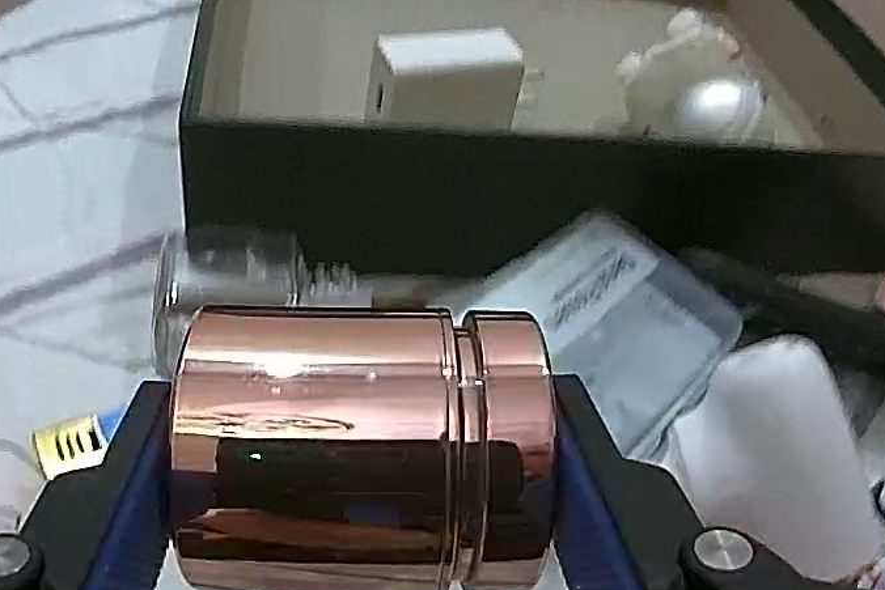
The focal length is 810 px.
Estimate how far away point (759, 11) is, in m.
0.383
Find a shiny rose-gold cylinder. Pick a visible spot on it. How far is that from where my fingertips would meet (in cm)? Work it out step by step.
Where the fingertips would meet: at (350, 402), depth ≈ 13.1 cm
Shiny rose-gold cylinder: at (352, 453), depth ≈ 9.8 cm
Forward = object depth - fingertip depth = 9.8 - 13.1 = -3.3 cm
Right of the fingertips ≈ 0.0 cm
Down from the fingertips ≈ -0.2 cm
Distance = √(forward² + right² + down²) = √((-3.3)² + 0.0² + (-0.2)²) = 3.3 cm
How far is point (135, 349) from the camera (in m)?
0.211
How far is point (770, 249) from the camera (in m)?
0.248
